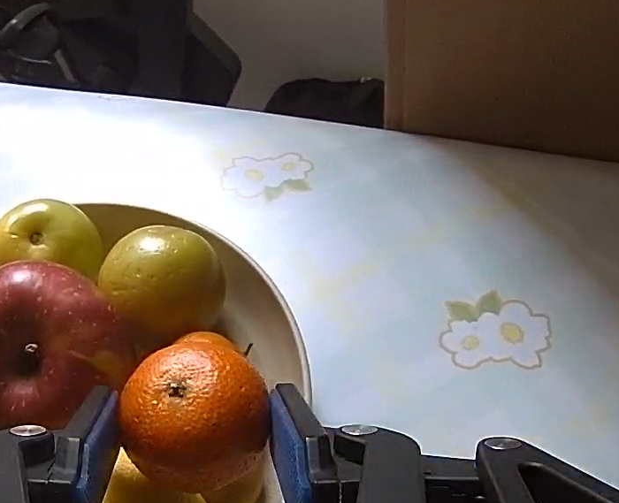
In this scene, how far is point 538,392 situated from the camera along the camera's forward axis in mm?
237

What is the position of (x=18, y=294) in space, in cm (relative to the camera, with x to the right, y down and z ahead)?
(-8.7, 1.3, 18.5)

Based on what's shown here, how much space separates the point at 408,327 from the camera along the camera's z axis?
0.26 metres

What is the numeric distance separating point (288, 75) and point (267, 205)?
82.7 cm

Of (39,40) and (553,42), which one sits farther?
(39,40)

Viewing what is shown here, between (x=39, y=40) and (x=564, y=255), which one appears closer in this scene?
(x=564, y=255)

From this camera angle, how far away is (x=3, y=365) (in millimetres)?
180

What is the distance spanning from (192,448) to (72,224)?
0.15 metres

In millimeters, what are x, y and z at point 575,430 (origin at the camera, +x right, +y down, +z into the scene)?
(100, 64, 225)

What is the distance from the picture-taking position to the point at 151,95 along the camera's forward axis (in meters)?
0.81

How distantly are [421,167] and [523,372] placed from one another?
0.12m

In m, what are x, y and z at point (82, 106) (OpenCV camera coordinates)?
(-0.138, -0.090, 0.384)

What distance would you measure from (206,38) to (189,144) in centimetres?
48.7

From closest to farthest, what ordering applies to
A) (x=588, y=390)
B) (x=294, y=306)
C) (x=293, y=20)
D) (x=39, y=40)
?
(x=588, y=390) < (x=294, y=306) < (x=39, y=40) < (x=293, y=20)

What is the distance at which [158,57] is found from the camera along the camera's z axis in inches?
30.16

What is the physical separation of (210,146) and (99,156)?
0.202 ft

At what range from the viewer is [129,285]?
8.73 inches

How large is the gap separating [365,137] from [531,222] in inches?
3.98

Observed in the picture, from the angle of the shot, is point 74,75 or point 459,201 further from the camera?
point 74,75

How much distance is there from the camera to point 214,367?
0.456 ft

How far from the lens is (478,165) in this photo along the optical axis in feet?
1.08

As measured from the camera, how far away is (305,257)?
0.947 ft

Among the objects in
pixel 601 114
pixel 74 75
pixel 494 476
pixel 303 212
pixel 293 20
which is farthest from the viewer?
pixel 293 20
